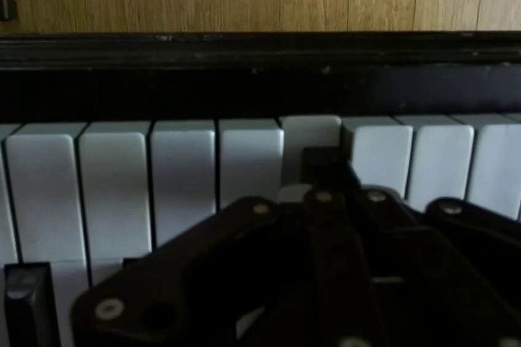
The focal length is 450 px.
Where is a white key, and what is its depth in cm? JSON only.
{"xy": [182, 138], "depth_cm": 15.2}
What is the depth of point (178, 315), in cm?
8.6
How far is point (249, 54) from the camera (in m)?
0.173
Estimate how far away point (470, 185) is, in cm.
16.7
